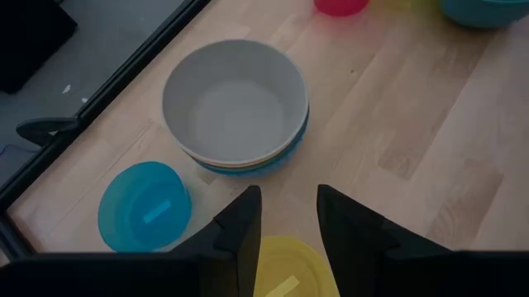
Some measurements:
[request] The yellow bowl @ column 284, row 266: how far in front of the fingers, along the direction the hand points?
[reply] around 0.158 meters
[request] up or down in the cam view to aim at the yellow bowl @ column 284, row 266
[reply] down
